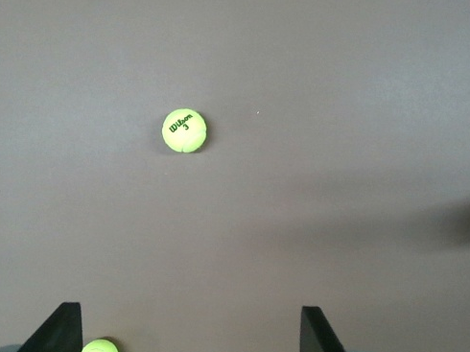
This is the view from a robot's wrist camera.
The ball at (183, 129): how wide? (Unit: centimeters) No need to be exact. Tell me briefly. The estimated width of the ball at (183, 129) is 7 centimeters.
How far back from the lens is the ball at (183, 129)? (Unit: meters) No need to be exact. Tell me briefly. The ball at (183, 129) is at a depth of 0.56 meters.
